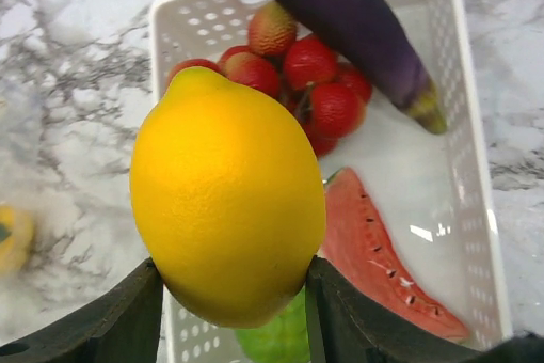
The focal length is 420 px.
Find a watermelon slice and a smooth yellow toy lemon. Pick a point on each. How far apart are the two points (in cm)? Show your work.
Watermelon slice: pixel (372, 263), depth ≈ 30.3 cm
Smooth yellow toy lemon: pixel (228, 190), depth ≈ 11.0 cm
Gap in the image plane ≈ 10.0 cm
Depth gap = 30.3 − 11.0 = 19.3 cm
Straight-line distance = √(gap in the image plane² + depth gap²) = √(10.0² + 19.3²) = 21.7 cm
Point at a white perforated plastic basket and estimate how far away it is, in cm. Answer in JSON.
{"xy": [474, 168], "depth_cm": 24.2}
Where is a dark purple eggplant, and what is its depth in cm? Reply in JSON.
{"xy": [340, 8], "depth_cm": 25.6}
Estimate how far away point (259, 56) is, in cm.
29.7
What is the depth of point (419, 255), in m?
0.314
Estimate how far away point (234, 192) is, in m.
0.111
